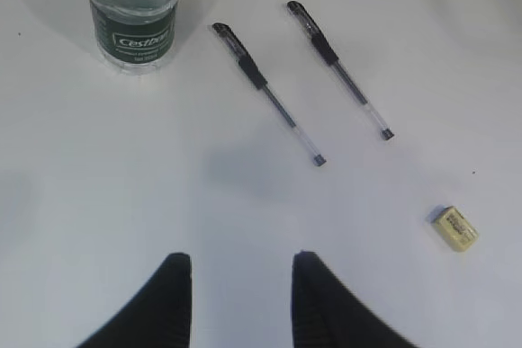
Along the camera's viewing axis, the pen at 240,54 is 38 centimeters out.
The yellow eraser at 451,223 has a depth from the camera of 37 centimeters.
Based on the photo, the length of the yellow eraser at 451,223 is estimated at 4 centimeters.
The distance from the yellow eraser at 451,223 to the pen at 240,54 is 22 centimeters.
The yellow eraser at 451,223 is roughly 2 centimeters across.
